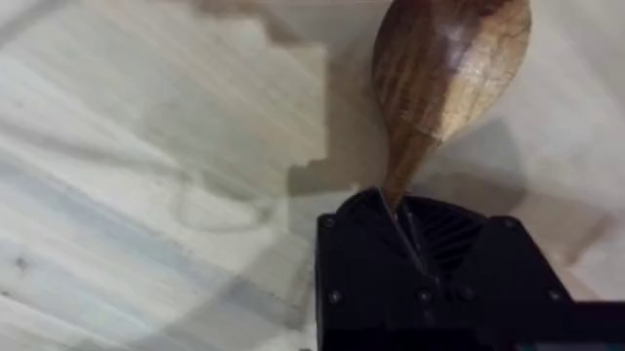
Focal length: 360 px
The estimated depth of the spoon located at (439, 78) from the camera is 17.3 cm.
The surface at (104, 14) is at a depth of 16.6 cm.
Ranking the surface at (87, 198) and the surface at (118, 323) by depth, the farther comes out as the surface at (118, 323).
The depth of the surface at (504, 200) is 23.5 cm.
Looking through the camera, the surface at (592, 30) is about 19.7 cm away.
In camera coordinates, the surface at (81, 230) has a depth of 20.8 cm.
